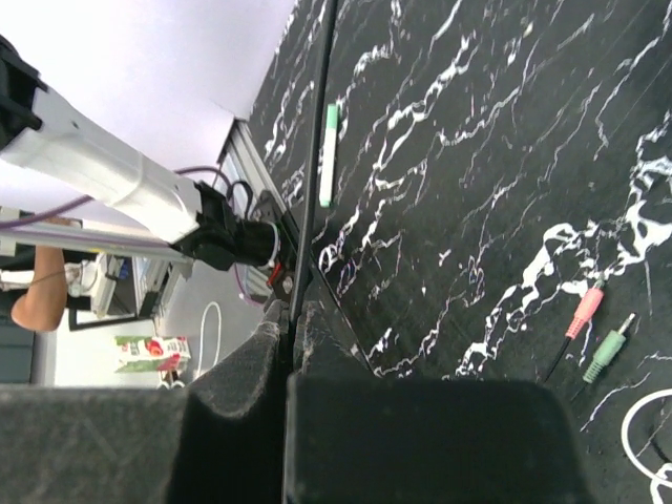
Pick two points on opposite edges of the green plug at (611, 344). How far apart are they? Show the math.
Real size ≈ 4.9 cm
Edge pixels: (585, 382), (634, 314)
Size in pixels = √((634 − 585)² + (382 − 314)²) = 84 px
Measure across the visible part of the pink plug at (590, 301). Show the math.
Real size ≈ 4.1 cm
Edge pixels: (569, 338), (603, 280)
Size in pixels = √((603 − 569)² + (338 − 280)²) = 67 px
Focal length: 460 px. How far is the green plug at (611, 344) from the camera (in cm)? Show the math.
Depth = focal length × real size ÷ size in pixels = 460 × 4.9 ÷ 84 = 26.8 cm
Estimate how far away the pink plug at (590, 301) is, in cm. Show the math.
Depth = focal length × real size ÷ size in pixels = 460 × 4.1 ÷ 67 = 28.1 cm
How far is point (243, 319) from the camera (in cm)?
69.5
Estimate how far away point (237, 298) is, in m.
0.724
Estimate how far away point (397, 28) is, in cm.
47.5
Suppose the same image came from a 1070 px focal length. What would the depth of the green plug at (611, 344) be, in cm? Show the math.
Depth = focal length × real size ÷ size in pixels = 1070 × 4.9 ÷ 84 = 62.4 cm
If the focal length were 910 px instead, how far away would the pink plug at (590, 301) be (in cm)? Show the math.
Depth = focal length × real size ÷ size in pixels = 910 × 4.1 ÷ 67 = 55.7 cm
